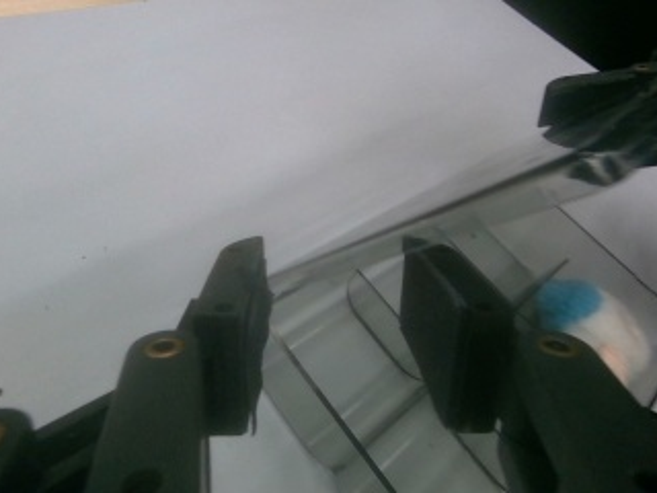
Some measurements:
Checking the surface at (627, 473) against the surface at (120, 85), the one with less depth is the surface at (627, 473).
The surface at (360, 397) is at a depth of 0.200 m.
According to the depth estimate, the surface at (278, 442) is 0.177 m from the camera.
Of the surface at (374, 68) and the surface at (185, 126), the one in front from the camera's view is the surface at (185, 126).
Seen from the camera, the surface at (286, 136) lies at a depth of 0.281 m.
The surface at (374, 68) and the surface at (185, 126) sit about 0.173 m from each other.
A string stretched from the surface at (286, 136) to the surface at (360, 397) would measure 0.165 m.
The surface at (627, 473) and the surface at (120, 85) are 0.291 m apart.
